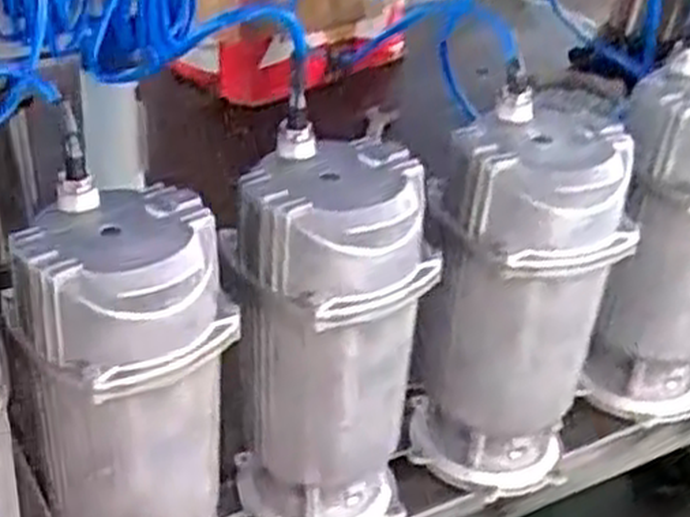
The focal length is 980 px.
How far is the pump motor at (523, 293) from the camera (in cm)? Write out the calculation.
Edge pixels: (546, 90), (510, 492)
Physical span ≈ 31.2 cm
Apparent span = sqrt((546 - 510)^2 + (492 - 90)^2) = 404 px
Distance from the camera = focal length * physical span / apparent span = 980 * 31.2 / 404 = 75.7 cm
